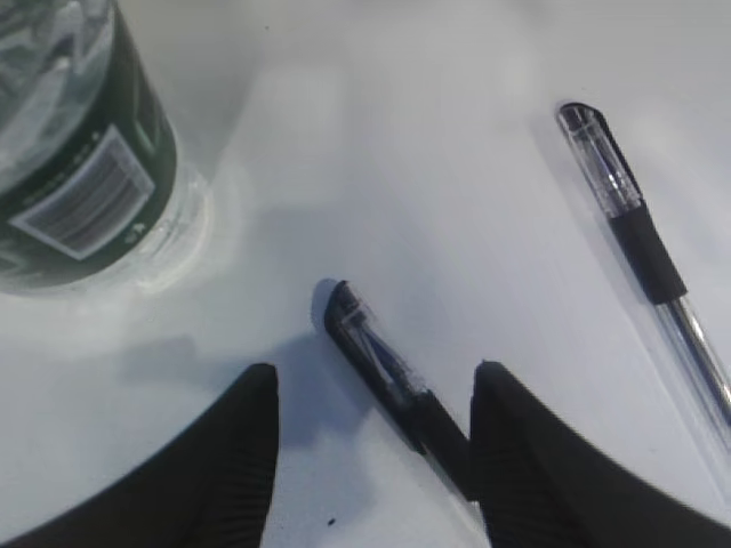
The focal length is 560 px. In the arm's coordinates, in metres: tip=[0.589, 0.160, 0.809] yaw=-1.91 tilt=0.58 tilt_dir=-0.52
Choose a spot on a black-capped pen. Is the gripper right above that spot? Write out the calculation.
Black-capped pen: at (383, 360)
Where the gripper would land: (359, 395)
Offset right in the picture ≈ 0.006 m
Offset up in the picture ≈ 0.010 m
Picture right, in the arm's axes = (cos(yaw), sin(yaw)) = (cos(-1.91), sin(-1.91)) = (-0.333, -0.943)
Picture up, in the arm's axes = (-sin(yaw), cos(yaw)) = (0.943, -0.333)
Move = offset right × picture right + offset up × picture up = 0.006 × (-0.333, -0.943) + 0.010 × (0.943, -0.333) = (0.007, -0.009) m
New position = tip + move = (0.589, 0.160) + (0.007, -0.009) = (0.596, 0.151) m
Length of the move = √(0.007² + (-0.009)²) = 0.011 m
Lined up (within 0.02 m)? 0.011 < 0.02, so yes
